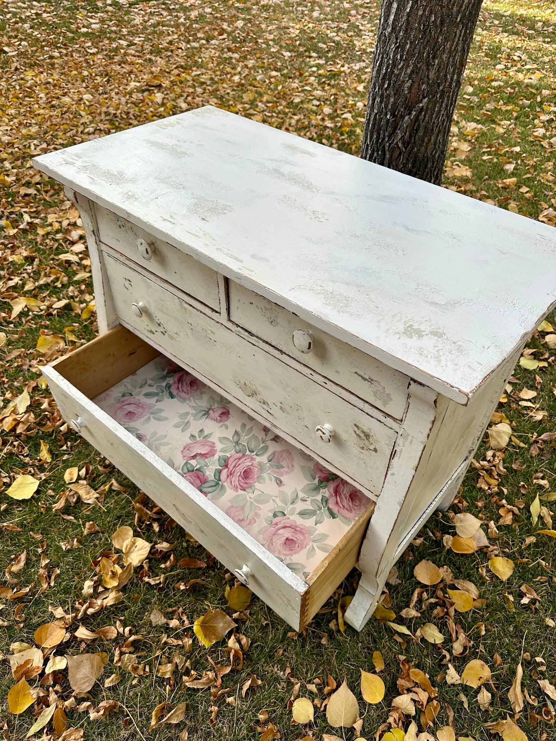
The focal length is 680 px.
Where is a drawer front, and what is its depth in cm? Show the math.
Pixel: (256, 378)
Edges: (107, 272), (387, 467)
Size in the image = √((387 - 107)² + (467 - 272)²) = 341 px
True size ≈ 69.9 cm
Depth = focal length · true size / size in the image = 680 · 69.9 / 341 = 139.4 cm
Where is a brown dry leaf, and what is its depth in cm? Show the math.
Pixel: (516, 690)
Edges: (515, 712), (520, 661)
Size in the image = √((520 - 515)² + (712 - 661)²) = 51 px
True size ≈ 10.7 cm
Depth = focal length · true size / size in the image = 680 · 10.7 / 51 = 142.7 cm
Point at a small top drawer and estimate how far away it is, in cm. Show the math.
Pixel: (320, 350)
Edges: (228, 294), (406, 401)
Size in the image = √((406 - 228)² + (401 - 294)²) = 208 px
True size ≈ 36.7 cm
Depth = focal length · true size / size in the image = 680 · 36.7 / 208 = 120.0 cm
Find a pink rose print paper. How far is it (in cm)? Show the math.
Pixel: (237, 464)
Edges: (124, 379), (339, 537)
Size in the image = √((339 - 124)² + (537 - 379)²) = 267 px
True size ≈ 64.0 cm
Depth = focal length · true size / size in the image = 680 · 64.0 / 267 = 163.0 cm
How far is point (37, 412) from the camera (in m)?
1.959
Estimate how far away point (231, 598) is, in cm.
157.1
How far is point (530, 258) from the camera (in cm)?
126.5
